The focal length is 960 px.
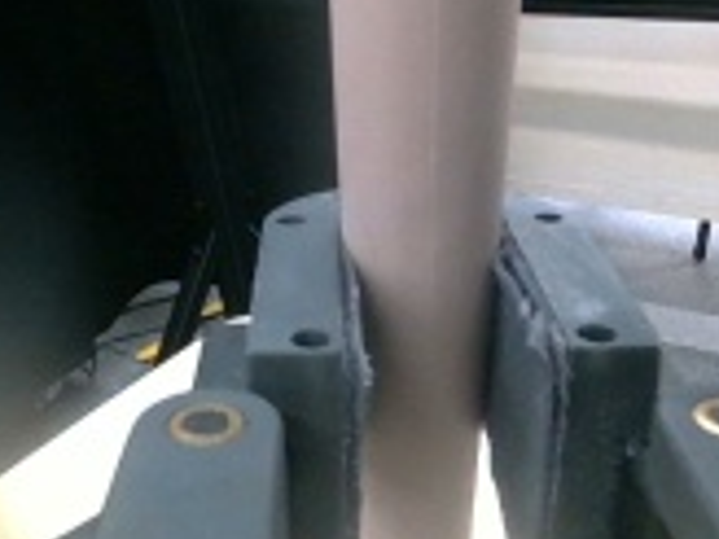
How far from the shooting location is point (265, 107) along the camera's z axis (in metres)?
1.600

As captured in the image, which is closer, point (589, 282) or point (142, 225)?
point (589, 282)

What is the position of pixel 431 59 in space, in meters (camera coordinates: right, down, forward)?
(0.006, -0.018, 0.079)

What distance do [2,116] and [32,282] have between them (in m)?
0.300

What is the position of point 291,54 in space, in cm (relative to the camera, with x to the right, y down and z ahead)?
(-10.9, -34.4, 150.1)

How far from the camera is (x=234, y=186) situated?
1.706 m

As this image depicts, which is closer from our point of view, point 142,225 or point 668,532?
point 668,532

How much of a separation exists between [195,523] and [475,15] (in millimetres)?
45

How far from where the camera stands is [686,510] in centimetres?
6.9

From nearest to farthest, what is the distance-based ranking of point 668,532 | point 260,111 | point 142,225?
1. point 668,532
2. point 260,111
3. point 142,225

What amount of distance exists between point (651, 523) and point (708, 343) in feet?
5.636

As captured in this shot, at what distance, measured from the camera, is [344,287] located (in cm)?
8.9

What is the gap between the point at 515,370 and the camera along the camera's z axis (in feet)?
0.290

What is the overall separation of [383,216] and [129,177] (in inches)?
67.25

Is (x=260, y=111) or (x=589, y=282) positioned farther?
(x=260, y=111)

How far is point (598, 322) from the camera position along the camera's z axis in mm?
80

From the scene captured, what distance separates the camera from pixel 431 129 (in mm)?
82

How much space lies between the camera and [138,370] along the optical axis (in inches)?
72.96

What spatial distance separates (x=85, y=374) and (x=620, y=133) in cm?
108.4

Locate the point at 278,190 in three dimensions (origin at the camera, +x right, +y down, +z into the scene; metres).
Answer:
(-0.145, -0.142, 1.688)

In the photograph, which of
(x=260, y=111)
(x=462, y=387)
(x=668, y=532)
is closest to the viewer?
(x=668, y=532)

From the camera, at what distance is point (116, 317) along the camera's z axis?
1804mm
